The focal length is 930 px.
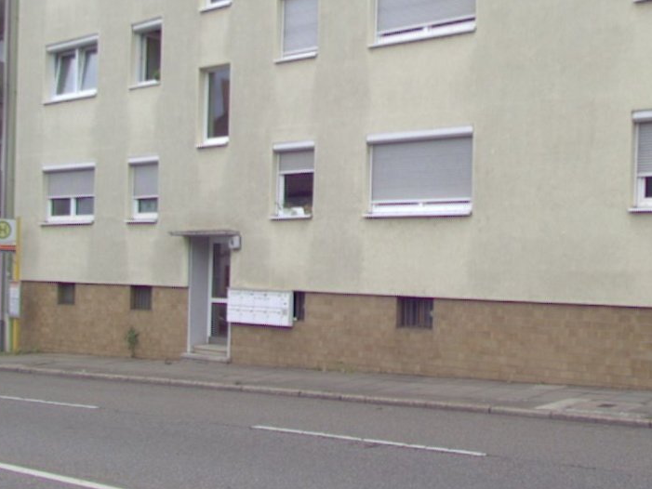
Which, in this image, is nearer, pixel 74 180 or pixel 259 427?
pixel 259 427

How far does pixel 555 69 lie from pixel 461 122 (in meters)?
1.79

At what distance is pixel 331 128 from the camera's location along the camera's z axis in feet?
55.2

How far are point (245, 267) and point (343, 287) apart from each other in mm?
2549

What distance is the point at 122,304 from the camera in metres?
20.9

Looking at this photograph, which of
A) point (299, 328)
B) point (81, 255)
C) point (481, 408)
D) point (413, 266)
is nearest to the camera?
point (481, 408)

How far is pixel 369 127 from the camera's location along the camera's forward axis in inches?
639

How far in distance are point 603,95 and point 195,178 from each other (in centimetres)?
900

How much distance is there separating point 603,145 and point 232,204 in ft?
25.8

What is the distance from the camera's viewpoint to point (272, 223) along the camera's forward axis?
17.7m

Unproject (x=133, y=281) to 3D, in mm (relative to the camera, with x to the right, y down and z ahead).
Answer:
(-4181, 781, 20526)

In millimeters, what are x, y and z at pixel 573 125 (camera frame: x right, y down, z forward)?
(3667, -1699, 13610)

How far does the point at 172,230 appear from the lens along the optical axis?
19742 millimetres

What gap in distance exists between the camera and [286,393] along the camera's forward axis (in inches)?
559

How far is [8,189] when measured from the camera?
949 inches

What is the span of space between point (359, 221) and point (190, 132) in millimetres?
5060

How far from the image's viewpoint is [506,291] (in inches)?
561

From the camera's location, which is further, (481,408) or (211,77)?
(211,77)

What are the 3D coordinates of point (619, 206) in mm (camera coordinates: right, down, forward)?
(4201, -518, 13037)

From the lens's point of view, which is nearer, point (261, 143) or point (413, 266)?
point (413, 266)

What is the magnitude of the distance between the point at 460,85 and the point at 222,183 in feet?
19.1

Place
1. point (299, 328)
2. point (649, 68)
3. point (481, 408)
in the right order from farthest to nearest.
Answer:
point (299, 328) > point (649, 68) > point (481, 408)

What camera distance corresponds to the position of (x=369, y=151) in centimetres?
1632
